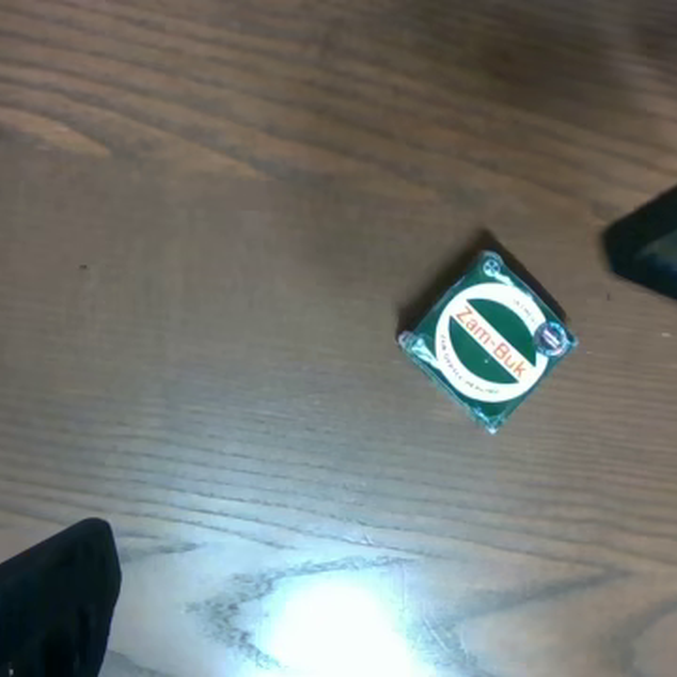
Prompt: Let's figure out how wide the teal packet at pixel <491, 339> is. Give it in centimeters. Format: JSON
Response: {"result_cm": 6.3}

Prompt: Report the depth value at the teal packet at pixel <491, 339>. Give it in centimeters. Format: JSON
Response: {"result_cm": 29.1}

